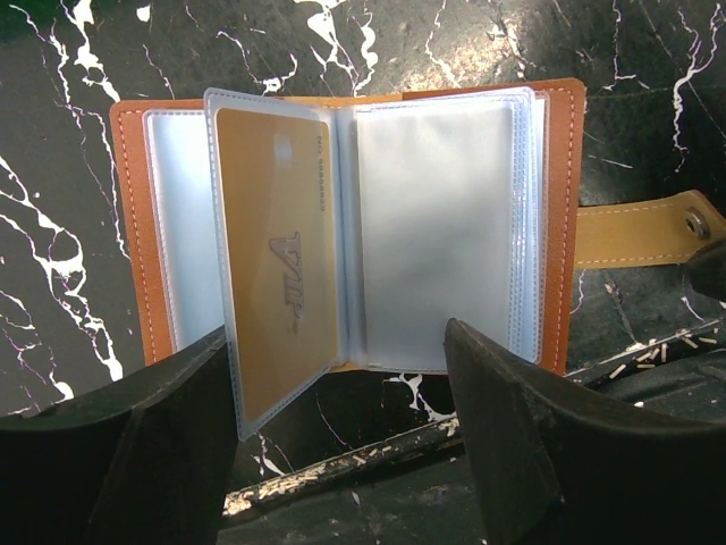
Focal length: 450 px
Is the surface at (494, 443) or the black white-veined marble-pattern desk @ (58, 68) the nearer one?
the surface at (494, 443)
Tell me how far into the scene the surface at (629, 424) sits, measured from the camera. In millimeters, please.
64 mm
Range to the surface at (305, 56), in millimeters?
161 mm
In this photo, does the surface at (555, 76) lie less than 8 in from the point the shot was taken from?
yes
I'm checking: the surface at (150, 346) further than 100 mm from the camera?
yes
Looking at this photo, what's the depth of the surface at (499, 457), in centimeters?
9.5 cm
